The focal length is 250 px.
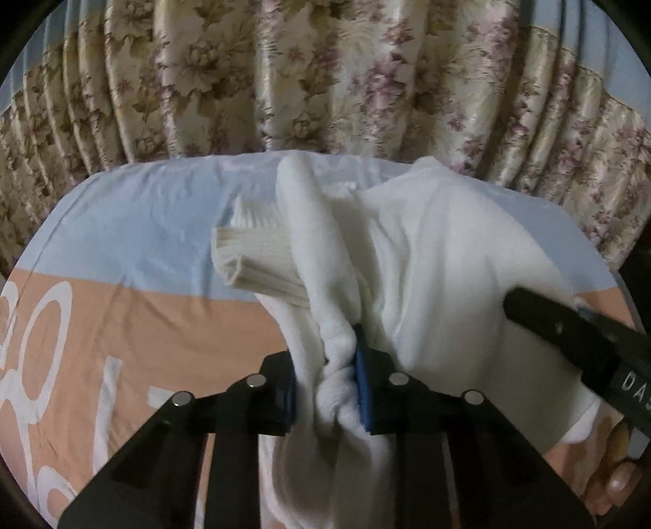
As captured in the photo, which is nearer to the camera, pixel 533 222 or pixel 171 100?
pixel 533 222

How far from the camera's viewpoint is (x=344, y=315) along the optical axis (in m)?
0.114

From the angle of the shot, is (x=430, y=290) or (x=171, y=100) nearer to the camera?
(x=430, y=290)

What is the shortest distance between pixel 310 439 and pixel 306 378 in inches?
1.01

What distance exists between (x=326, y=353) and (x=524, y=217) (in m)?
0.378

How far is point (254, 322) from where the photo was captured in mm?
160

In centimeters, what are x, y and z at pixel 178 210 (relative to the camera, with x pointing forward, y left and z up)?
(23.4, 16.1, 6.2)

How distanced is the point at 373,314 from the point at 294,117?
0.499m

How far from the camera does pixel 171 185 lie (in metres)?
0.263

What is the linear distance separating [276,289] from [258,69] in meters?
0.507

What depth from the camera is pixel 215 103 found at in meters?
0.436

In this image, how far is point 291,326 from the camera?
11.0 centimetres

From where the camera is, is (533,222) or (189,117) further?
(189,117)

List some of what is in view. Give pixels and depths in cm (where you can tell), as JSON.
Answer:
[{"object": "floral curtain", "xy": [325, 80], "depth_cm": 44.2}, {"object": "ribbed cuff", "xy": [252, 260]}, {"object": "bed sheet", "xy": [134, 318], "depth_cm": 15.0}]

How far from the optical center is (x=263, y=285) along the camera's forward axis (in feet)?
0.390

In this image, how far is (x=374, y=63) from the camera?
0.338 m

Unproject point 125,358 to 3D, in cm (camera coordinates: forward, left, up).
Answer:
(12.8, 14.4, -6.6)

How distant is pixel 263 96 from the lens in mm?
413
